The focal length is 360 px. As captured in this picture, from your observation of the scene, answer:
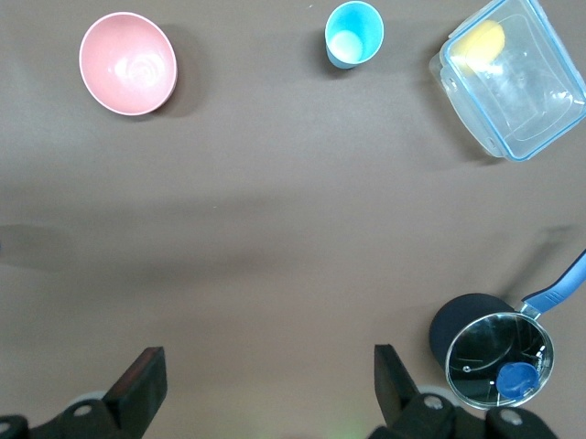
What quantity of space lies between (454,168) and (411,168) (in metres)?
0.071

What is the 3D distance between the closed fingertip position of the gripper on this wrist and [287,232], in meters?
0.436

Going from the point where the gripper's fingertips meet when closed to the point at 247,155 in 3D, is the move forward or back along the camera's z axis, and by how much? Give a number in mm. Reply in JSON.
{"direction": "forward", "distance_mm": 409}

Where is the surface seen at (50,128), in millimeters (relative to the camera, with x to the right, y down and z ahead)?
(-394, -149, 565)

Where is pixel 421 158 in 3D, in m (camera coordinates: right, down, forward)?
(0.205, -0.101, 0.574)

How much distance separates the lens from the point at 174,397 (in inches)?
26.06

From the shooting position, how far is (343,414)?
2.194 feet

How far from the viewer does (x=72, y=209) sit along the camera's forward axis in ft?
1.940

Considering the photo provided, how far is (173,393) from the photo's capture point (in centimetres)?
66.0

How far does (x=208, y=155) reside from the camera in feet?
1.881

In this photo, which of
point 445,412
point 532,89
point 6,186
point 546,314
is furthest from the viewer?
point 546,314

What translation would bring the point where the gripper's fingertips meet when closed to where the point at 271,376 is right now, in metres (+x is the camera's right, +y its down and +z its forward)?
(-0.033, 0.228, 0.489)

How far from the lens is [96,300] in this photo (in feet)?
2.048

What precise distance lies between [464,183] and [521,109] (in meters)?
0.133

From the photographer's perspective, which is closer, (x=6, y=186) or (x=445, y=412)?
(x=445, y=412)

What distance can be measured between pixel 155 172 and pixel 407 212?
42.3cm

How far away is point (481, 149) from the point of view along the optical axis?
0.571m

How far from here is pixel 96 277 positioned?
615 mm

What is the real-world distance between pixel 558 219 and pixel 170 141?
65.7cm

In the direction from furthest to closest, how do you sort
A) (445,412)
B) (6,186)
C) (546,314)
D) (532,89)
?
(546,314), (6,186), (532,89), (445,412)

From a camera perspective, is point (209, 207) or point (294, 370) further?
point (294, 370)

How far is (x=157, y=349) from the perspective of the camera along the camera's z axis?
5.73 inches

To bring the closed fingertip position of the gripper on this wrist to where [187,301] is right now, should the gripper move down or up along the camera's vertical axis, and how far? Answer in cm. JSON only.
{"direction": "down", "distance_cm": 8.2}

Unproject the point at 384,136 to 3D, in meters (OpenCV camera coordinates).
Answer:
(0.142, -0.135, 0.567)

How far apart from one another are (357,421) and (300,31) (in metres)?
0.694

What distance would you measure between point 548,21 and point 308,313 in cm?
59.7

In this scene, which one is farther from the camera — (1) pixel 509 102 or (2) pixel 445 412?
(1) pixel 509 102
